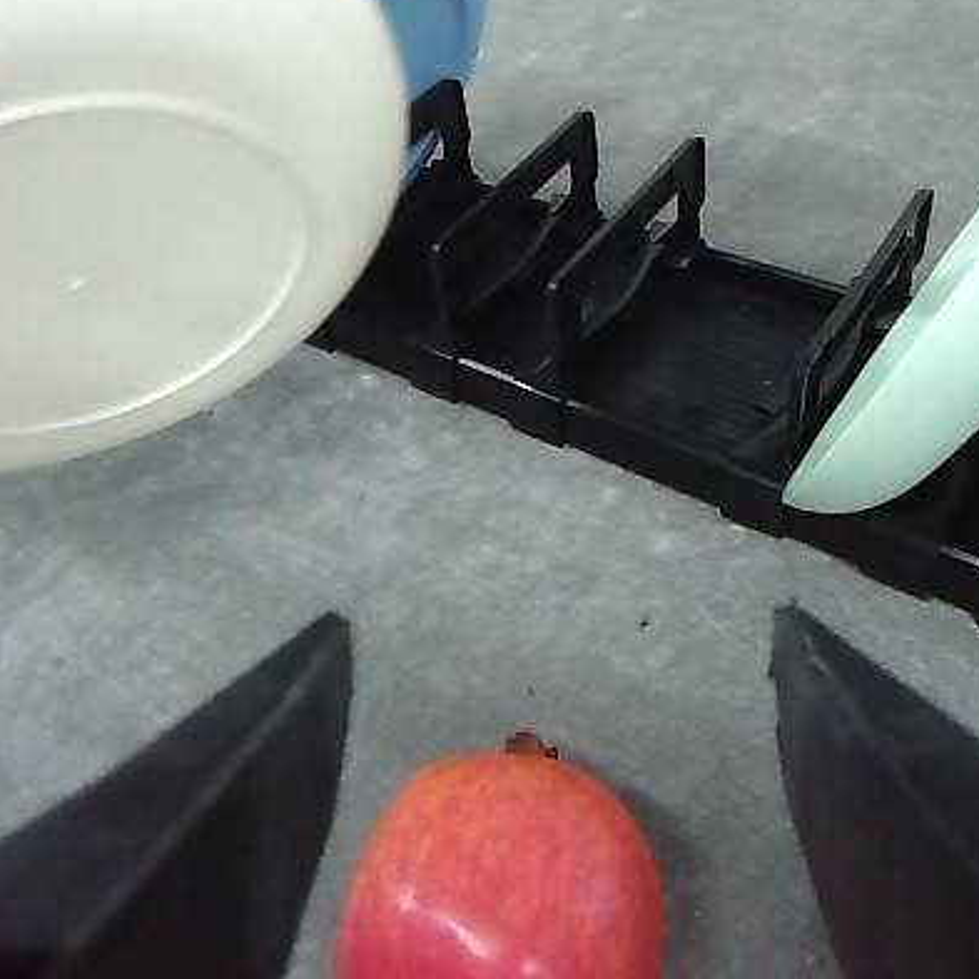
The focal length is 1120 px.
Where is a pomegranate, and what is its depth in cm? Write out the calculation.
Location: (499, 868)
Opposite edges: (362, 855), (653, 855)
Span in pixels = 653 - 362 = 291 px
Physical span: about 6.9 cm
Depth = focal length * physical span / span in pixels = 1120 * 6.9 / 291 = 26.6 cm
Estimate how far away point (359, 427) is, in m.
0.454
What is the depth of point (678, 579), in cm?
38.1
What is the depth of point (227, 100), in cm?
27.8
